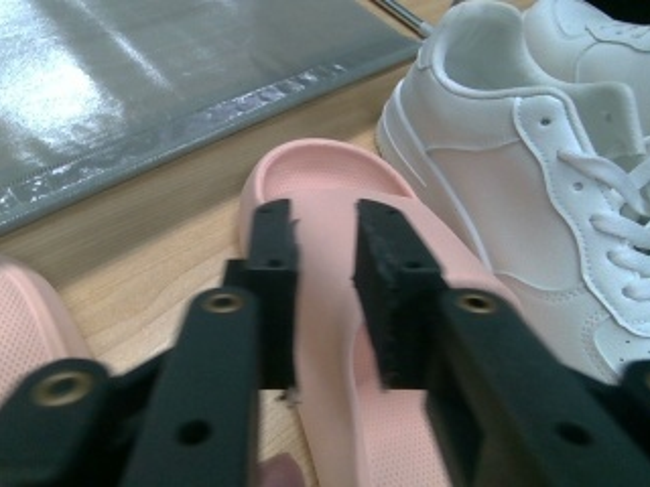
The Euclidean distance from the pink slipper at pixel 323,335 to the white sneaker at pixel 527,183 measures 118 mm.
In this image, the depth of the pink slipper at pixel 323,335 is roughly 167 mm.
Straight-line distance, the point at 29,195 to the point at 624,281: 285 mm.
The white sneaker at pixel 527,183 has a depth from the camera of 207 mm.
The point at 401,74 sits 370 mm from the camera.
